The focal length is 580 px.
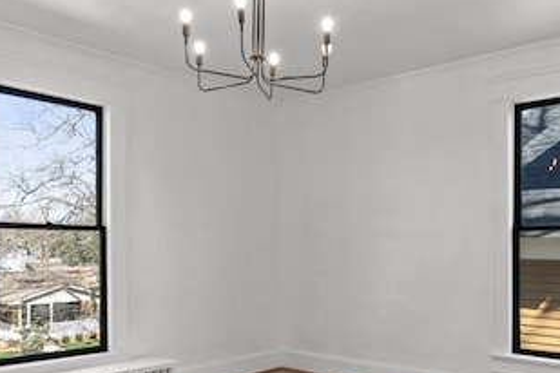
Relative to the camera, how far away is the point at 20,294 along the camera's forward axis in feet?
15.2

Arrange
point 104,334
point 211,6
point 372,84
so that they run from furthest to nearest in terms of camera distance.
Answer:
point 372,84 > point 104,334 > point 211,6

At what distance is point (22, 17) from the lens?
15.0ft

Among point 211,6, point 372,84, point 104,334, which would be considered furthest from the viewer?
point 372,84

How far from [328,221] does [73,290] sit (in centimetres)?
265

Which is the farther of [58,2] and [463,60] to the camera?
[463,60]

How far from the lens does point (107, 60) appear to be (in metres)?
5.34

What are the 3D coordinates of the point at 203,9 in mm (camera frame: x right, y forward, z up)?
(-511, 4302, 1201)

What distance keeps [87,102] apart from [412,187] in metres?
2.99

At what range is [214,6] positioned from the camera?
13.9 feet

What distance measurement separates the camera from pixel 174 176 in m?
5.75

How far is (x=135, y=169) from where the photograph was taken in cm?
544

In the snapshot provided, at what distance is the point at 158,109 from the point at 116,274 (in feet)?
5.23

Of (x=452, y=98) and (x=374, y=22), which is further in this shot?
(x=452, y=98)

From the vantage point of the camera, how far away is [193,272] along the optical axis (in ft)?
19.0

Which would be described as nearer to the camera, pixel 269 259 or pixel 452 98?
pixel 452 98

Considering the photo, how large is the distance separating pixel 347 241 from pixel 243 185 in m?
1.27

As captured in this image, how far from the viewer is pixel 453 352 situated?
5.09 metres

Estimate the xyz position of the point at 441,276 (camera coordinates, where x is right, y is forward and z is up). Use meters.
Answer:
(1.51, 5.27, -0.84)

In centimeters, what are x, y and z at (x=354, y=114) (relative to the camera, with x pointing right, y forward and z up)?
(79, 616, 72)

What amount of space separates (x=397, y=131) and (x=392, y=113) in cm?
20

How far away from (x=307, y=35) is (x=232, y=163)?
1954 mm

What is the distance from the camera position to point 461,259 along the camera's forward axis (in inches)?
202
